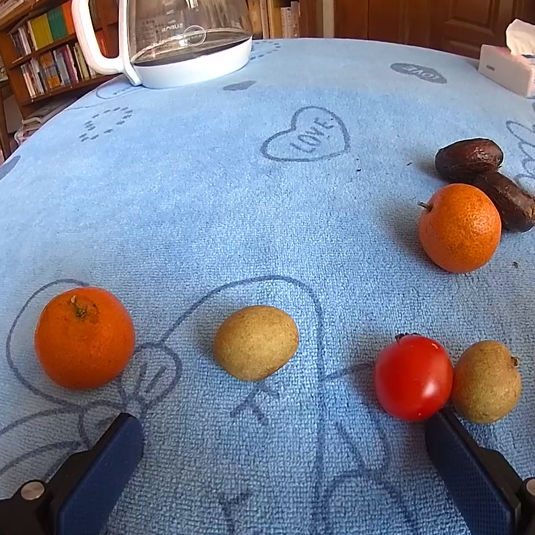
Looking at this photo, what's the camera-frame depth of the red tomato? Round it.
approx. 10 cm
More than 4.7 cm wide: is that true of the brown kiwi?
no
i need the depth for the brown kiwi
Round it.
approx. 11 cm
